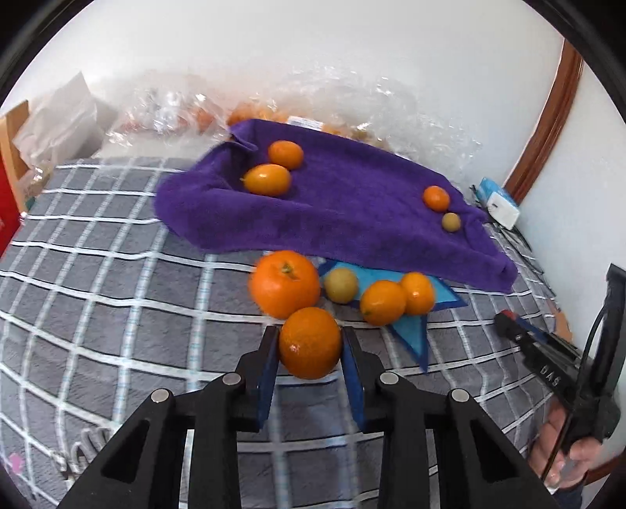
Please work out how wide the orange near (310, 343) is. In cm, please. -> 2.9 cm
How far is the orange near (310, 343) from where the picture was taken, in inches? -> 4.0 in
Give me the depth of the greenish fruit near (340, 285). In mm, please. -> 158 mm
